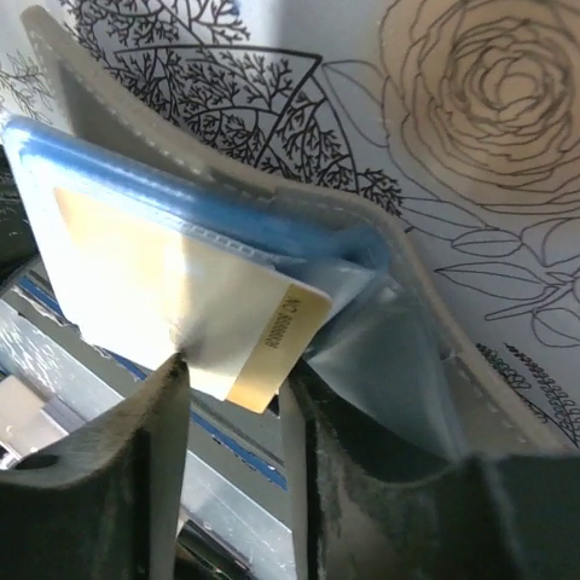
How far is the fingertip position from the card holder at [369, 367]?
~48mm

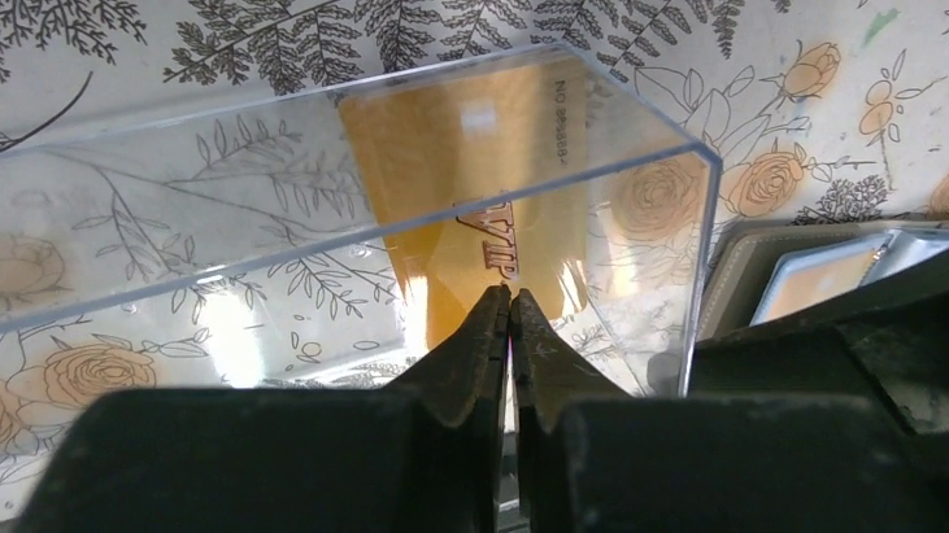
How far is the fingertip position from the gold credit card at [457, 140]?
~43mm

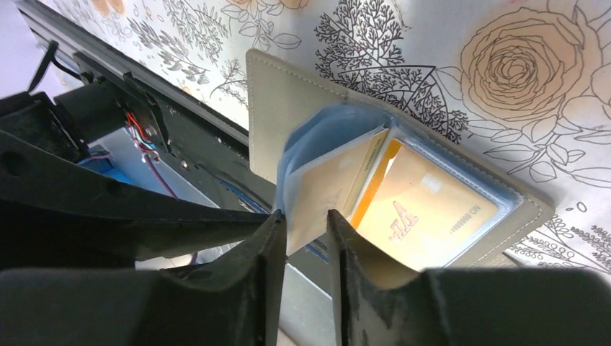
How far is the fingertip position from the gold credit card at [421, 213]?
~60mm

